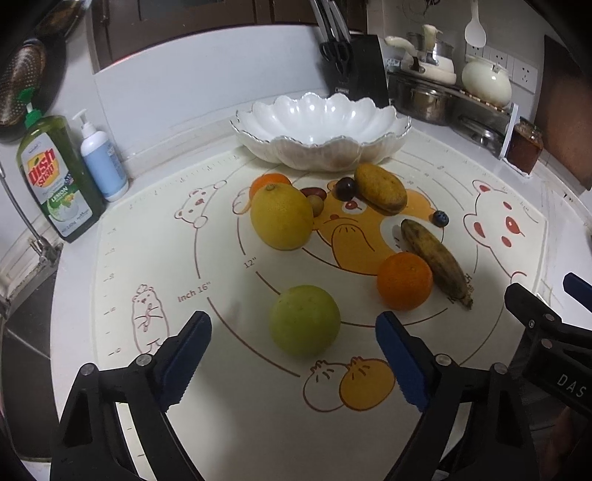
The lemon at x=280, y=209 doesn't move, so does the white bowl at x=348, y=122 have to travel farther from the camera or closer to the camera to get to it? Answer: Closer.
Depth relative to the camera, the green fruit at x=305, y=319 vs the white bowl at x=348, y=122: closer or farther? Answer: Closer.
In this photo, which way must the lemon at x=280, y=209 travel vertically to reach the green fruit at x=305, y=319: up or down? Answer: Down.
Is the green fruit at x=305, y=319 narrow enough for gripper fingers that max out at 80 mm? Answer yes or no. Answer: Yes.
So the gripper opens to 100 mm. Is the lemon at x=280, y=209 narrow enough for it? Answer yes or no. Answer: Yes.
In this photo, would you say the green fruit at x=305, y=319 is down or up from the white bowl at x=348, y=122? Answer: Down.
